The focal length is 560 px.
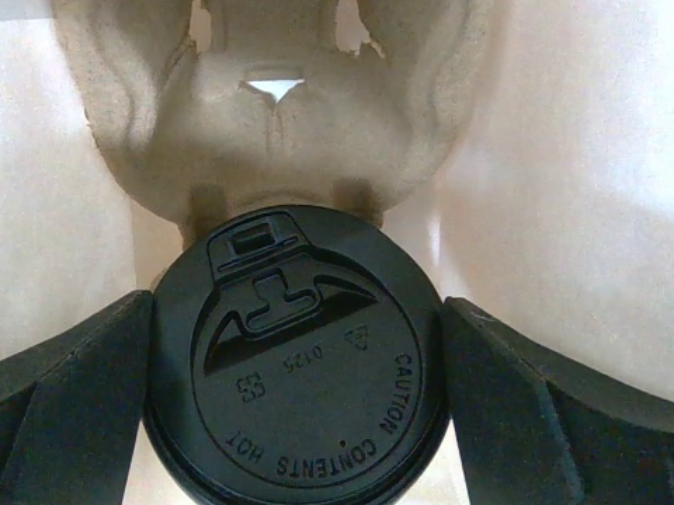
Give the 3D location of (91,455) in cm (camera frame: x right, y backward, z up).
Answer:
(-4.6, -10.2, -3.8)

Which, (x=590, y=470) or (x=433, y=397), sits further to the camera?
(x=433, y=397)

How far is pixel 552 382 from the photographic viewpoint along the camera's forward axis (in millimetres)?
88

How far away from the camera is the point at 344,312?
5.29 inches

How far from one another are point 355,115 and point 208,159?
0.042 m

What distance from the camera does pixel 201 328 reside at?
13.0 cm

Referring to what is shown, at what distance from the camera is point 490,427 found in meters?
0.111

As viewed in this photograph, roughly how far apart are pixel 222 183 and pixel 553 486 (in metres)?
0.107

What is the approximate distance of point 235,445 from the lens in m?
0.121

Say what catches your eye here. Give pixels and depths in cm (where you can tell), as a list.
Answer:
- takeout coffee (296,352): 12.9 cm
- pulp cup carrier (268,72)

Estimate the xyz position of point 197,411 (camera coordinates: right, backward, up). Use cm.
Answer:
(-3.1, -12.3, -3.6)

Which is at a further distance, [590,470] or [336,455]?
[336,455]

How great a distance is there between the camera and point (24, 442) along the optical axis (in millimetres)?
77

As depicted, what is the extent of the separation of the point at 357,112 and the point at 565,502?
0.345 ft

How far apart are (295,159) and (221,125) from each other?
22 millimetres

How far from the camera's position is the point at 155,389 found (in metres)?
0.125

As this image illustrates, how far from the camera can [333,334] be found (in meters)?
0.132

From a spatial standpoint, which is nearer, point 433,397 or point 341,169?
point 433,397
